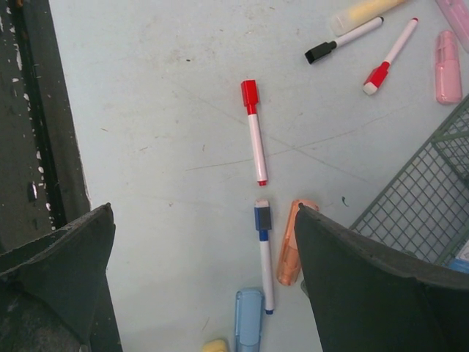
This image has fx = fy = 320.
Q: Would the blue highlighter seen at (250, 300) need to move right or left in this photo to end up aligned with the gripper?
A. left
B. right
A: A
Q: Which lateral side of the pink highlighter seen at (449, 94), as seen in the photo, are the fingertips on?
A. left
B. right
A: A
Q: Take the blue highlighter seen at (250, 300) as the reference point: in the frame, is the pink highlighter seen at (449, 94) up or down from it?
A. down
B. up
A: B
